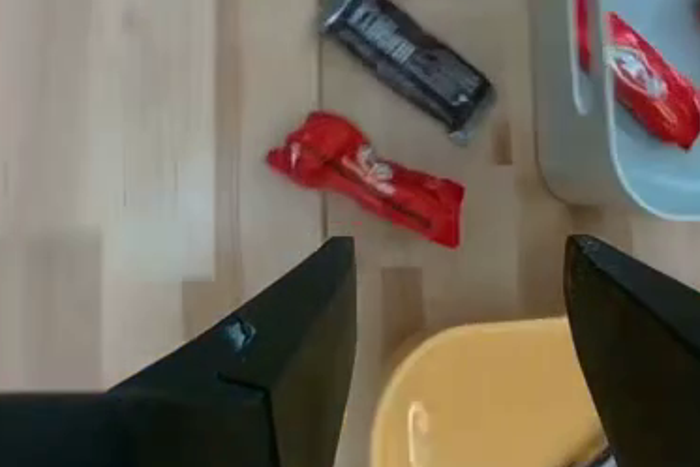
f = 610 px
the red-wrapped candy @ (329, 160) left/right of gripper = left
TCP advance needed to reach the red-wrapped candy @ (329, 160) = 135 millimetres
